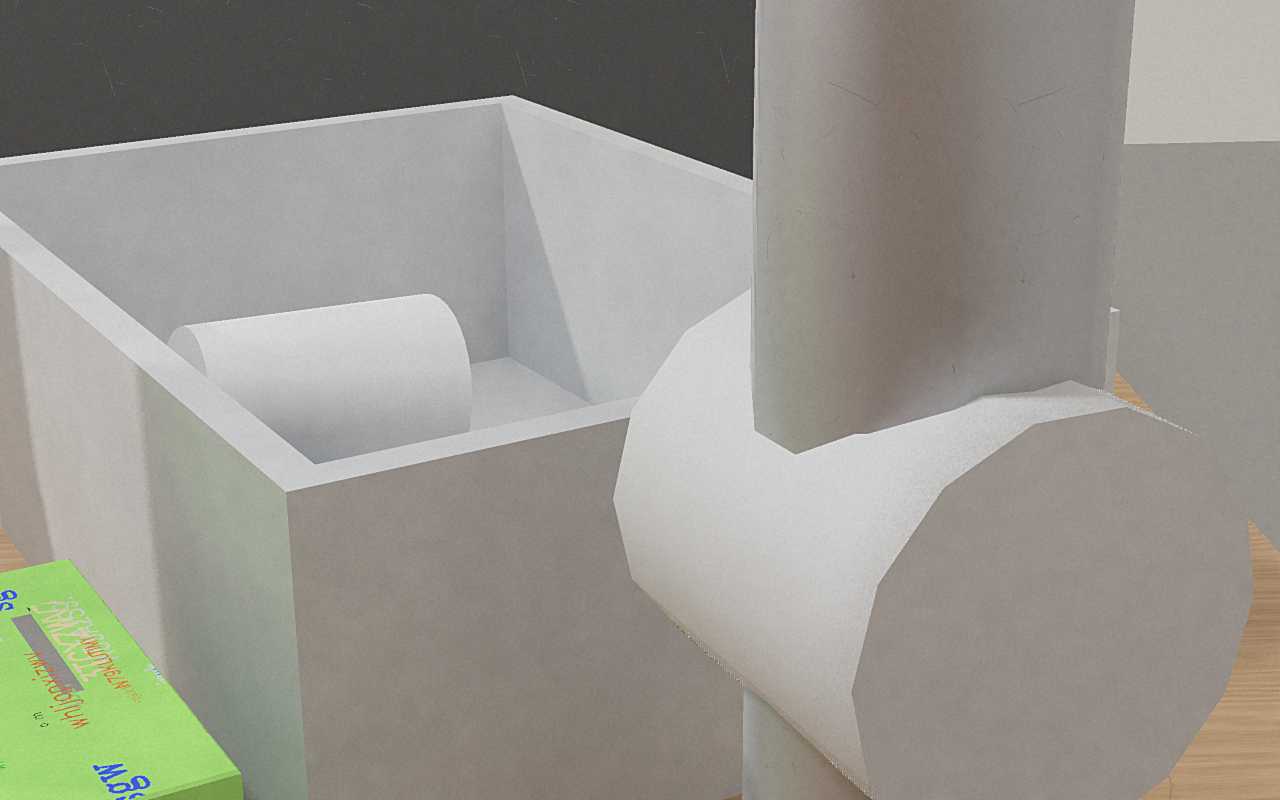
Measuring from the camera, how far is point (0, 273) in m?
0.67

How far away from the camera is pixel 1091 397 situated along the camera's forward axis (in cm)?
36.9

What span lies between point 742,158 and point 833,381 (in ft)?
2.58

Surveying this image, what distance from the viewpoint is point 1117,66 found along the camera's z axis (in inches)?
14.41

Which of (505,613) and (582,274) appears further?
(582,274)

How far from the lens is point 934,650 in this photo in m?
0.36

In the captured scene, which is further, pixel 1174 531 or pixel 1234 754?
pixel 1234 754

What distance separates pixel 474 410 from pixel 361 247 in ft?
0.28

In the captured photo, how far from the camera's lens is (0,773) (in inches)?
17.00

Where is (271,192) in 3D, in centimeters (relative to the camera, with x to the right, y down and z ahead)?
(-15.3, -8.6, 83.6)

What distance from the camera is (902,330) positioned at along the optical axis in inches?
14.44

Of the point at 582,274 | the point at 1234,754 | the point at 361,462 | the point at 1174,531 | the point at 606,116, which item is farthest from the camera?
the point at 606,116

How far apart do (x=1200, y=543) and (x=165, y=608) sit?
1.009 feet

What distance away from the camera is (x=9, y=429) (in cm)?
70.4

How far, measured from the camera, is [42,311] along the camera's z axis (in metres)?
0.63

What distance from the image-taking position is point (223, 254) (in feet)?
2.73

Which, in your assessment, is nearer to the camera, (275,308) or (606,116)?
(275,308)

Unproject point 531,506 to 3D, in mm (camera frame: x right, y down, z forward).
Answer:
(-27, 26, 501)

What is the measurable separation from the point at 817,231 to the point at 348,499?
15.5 cm

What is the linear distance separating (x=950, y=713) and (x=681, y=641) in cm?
17.7

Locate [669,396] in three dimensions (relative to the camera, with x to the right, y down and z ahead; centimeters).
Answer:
(0.6, -0.1, 42.8)

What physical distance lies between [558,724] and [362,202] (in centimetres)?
38.7

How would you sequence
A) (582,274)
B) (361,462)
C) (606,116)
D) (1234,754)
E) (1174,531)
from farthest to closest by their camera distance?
(606,116) > (582,274) > (1234,754) > (361,462) > (1174,531)
